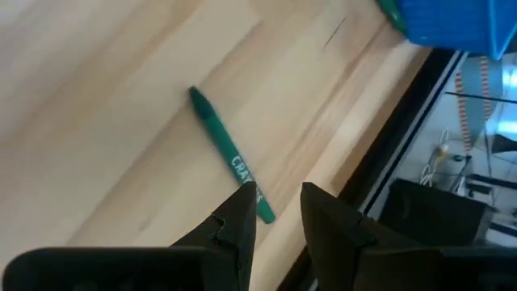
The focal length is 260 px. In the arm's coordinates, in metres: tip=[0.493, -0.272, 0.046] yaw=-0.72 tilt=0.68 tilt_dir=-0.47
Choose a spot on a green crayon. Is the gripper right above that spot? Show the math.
Green crayon: at (230, 165)
Going straight down, the gripper lands at: (237, 173)
Error right in the picture ≈ -0.003 m
Error up in the picture ≈ 0.004 m
Picture right, in the arm's axes = (cos(yaw), sin(yaw)) = (cos(-0.72), sin(-0.72)) = (0.752, -0.659)
Picture up, in the arm's axes = (-sin(yaw), cos(yaw)) = (0.659, 0.752)
Move = error right × picture right + error up × picture up = -0.003 × (0.752, -0.659) + 0.004 × (0.659, 0.752) = (0.000, 0.005) m
Goal = tip + move = (0.493, -0.272) + (0.000, 0.005) = (0.493, -0.267) m
Length of the move = √(0.000² + 0.005²) = 0.005 m
Lined up (within 0.02 m)? 0.005 < 0.02, so yes
